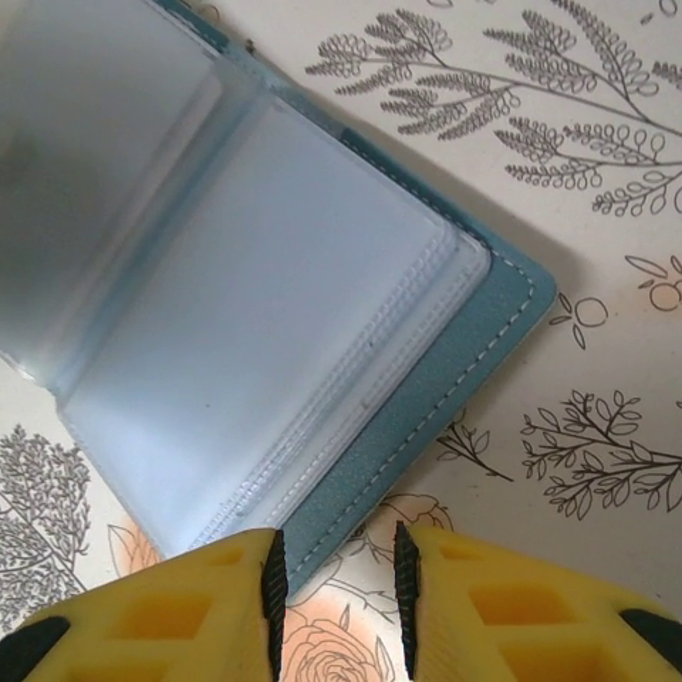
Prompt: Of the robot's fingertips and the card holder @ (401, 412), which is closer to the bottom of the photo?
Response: The robot's fingertips are closer to the bottom edge than the card holder @ (401, 412).

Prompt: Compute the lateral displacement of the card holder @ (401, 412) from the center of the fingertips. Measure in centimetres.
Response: The side offset from the fingertips to the card holder @ (401, 412) works out to 1.2 cm right.

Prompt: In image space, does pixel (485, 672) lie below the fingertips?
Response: Yes.

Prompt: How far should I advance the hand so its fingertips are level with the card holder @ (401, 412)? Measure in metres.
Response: The axial distance from the jaws to the card holder @ (401, 412) is 0.022 m.

